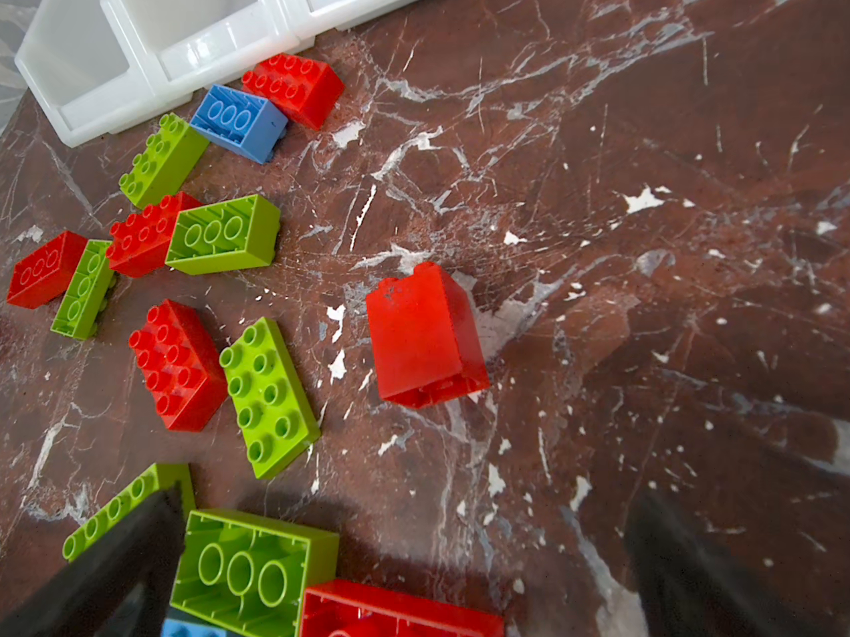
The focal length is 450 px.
Suppose a cable pulls the blue studded plastic brick at x=239, y=119 and the red lego at x=431, y=369 toward the lens at the same speed. Does the blue studded plastic brick at x=239, y=119 arrive first?
Answer:
no
Which way would a fan aimed from the red lego at x=431, y=369 at the blue studded plastic brick at x=239, y=119 push the air, right or left as seen by the camera?
Answer:
left
A person facing the same way as the camera: which side of the blue studded plastic brick at x=239, y=119 is the red lego at x=431, y=369 on for them, right or left?
Answer:
right
If the red lego at x=431, y=369 and the blue studded plastic brick at x=239, y=119 swapped places, would the red lego at x=431, y=369 look bigger to the camera afterward?
Answer:
no
